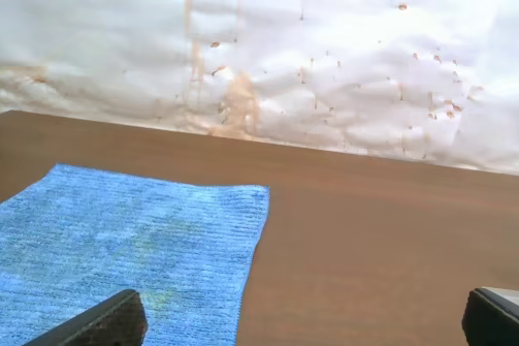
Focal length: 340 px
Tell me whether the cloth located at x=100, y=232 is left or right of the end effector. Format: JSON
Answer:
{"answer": "left"}
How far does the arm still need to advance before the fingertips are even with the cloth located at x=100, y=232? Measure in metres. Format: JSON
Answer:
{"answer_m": 0.215}
